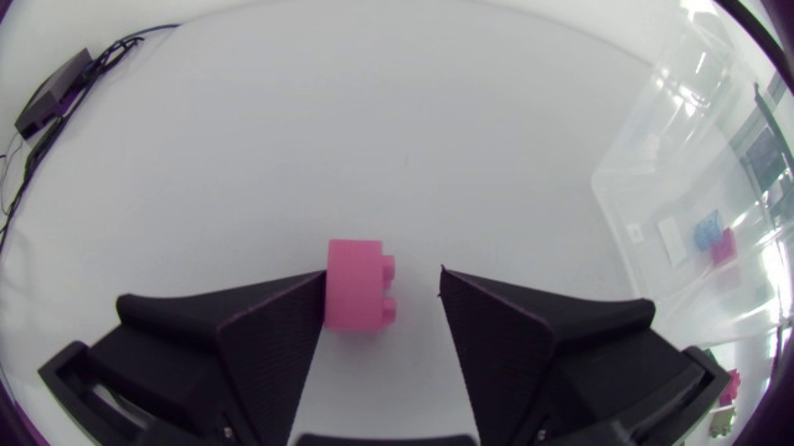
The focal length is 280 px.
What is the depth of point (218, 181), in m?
0.143
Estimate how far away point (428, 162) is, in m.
0.157
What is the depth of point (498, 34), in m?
0.266
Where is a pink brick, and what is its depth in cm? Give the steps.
Pixel: (357, 285)
Opposite edges: (359, 240), (359, 331)
Size in the image = 331 - 240 = 91 px
Real size ≈ 3.2 cm
Depth = focal length * real size / size in the image = 280 * 3.2 / 91 = 9.8 cm
